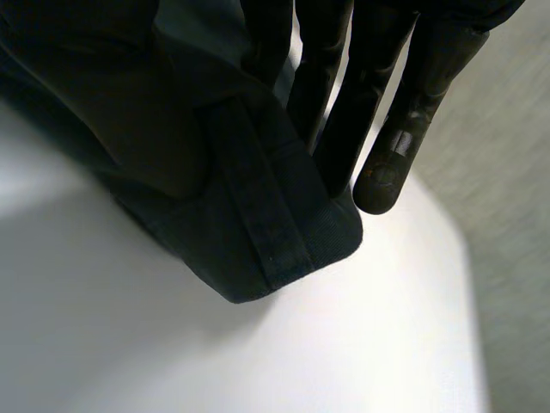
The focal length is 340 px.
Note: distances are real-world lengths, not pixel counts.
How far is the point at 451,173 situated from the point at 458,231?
0.11 metres

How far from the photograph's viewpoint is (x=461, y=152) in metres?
0.56

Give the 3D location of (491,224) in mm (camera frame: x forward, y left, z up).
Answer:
(572, -373, -36)

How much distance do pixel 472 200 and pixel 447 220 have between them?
5.2 centimetres

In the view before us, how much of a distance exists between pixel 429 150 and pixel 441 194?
0.08 meters

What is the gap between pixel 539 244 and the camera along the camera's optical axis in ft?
1.80

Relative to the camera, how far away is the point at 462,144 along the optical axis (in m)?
0.55

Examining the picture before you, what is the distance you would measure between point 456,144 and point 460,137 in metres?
0.01

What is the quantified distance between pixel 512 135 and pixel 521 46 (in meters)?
0.13

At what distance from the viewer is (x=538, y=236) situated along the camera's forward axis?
0.55 m

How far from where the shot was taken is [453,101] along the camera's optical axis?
537mm

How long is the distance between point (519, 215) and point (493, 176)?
0.08 m

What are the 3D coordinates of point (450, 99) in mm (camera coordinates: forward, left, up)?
(539, -286, 167)

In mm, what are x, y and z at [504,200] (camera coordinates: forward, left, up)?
(552, -382, 5)

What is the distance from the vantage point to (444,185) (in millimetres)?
584

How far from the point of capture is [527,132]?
1.669 feet

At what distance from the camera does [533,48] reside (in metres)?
0.47

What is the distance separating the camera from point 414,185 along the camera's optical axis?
56.7 cm
